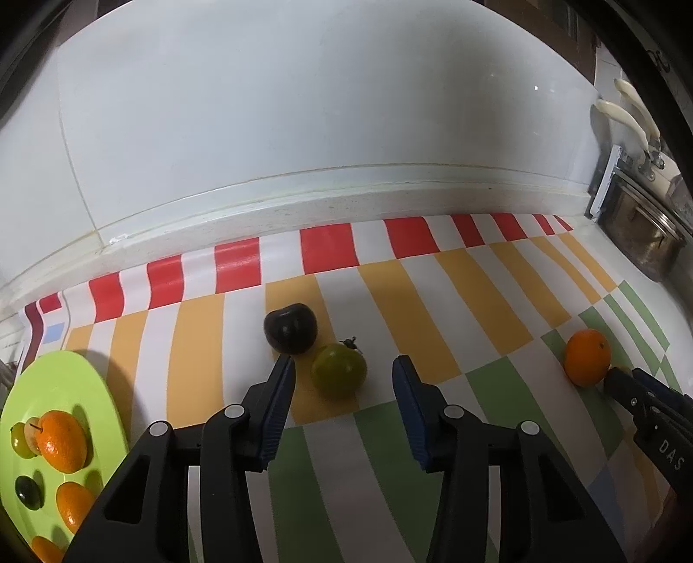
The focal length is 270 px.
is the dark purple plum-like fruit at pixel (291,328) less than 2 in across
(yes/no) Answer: yes
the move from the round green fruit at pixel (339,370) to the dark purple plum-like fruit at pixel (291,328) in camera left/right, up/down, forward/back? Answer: left by 1.0 in, then up by 0.7 in, then forward by 0.6 in
